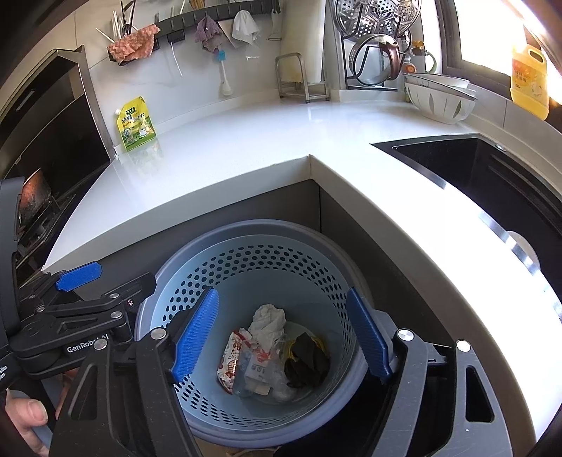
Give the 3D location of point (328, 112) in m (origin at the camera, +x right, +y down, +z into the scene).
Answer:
(0.107, -0.293, 0.429)

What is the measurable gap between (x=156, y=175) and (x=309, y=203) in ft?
0.847

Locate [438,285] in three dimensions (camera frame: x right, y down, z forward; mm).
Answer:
(112, 33, 122)

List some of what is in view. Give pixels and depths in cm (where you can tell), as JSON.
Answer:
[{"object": "counter", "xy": [263, 141], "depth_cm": 32.4}, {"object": "blue perforated trash bin", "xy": [246, 260], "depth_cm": 32.3}, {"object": "yellow bottle", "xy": [530, 81]}, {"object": "dark sink", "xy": [492, 176]}, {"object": "crumpled white tissue", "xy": [269, 320], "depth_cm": 39.0}]

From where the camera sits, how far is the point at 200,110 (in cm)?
62.5

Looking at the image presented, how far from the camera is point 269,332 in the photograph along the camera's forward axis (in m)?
0.386

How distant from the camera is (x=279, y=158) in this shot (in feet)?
0.865

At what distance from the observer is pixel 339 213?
0.925 ft

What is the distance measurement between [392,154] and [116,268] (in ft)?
1.411

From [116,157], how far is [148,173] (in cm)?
46.9

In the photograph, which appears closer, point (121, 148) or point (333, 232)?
point (333, 232)

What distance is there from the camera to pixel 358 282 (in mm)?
201

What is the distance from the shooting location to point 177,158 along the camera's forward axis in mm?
349

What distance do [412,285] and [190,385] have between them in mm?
279

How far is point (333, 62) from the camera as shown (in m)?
0.453

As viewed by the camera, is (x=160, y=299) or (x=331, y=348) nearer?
(x=160, y=299)

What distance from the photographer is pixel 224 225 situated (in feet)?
0.939

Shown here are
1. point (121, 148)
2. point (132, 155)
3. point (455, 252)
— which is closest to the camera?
point (455, 252)
